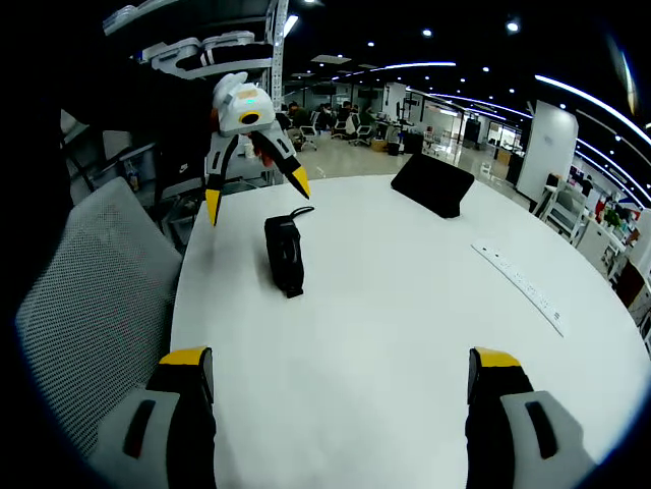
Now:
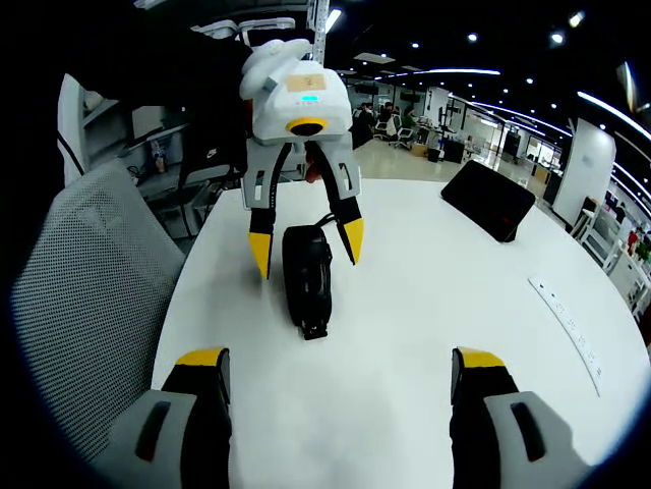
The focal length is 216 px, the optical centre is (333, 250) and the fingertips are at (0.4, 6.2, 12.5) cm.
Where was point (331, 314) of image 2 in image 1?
[304, 279]
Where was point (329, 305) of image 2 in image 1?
[301, 271]
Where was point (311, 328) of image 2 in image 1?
[290, 287]
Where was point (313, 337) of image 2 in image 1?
[292, 296]
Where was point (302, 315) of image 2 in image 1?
[283, 277]
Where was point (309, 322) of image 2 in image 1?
[288, 283]
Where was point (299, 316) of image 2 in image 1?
[281, 279]
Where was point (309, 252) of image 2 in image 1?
[284, 231]
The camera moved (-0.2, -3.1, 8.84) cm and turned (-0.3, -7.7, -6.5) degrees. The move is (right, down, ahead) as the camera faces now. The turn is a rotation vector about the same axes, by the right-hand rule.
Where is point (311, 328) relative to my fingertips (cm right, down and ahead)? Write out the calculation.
Same point in image 1: (290, 287)
Lens distortion: small
Corrected for the turn = (290, 287) rotated by (0.3, 7.7, 6.5) degrees = (316, 282)
Shift in y = 282 - 328 = -46 px
Pixels from centre = 282 - 250 = 32 px
Depth = (focal length * move down - pixels from centre * move ahead) / shift = (216 * (-3.1) - 32 * 8.84) / (-46) = (-669.6 - 282.88) / (-46) = -952.48 / (-46) = 20.7 cm
Right of the camera ≈ -2.3 cm
Down from the camera ≈ 7.9 cm
Offset = (right, down, depth) - fingertips = (-2.3, 7.9, 20.7) - (0.4, 6.2, 12.5) = (-2.7, 1.7, 8.2) cm
If I closed now, would that point be between the fingertips? no
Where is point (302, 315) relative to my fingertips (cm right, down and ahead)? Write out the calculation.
Same point in image 1: (283, 277)
Lens distortion: small
Corrected for the turn = (283, 277) rotated by (0.3, 7.7, 6.5) degrees = (310, 271)
Shift in y = 271 - 315 = -44 px
Pixels from centre = 271 - 250 = 21 px
Depth = (focal length * move down - pixels from centre * move ahead) / shift = (216 * (-3.1) - 21 * 8.84) / (-44) = (-669.6 - 185.64) / (-44) = -855.24 / (-44) = 19.4 cm
Right of the camera ≈ -2.9 cm
Down from the camera ≈ 6.1 cm
Offset = (right, down, depth) - fingertips = (-2.9, 6.1, 19.4) - (0.4, 6.2, 12.5) = (-3.3, -0.1, 6.9) cm
If I closed now, would that point be between the fingertips? no
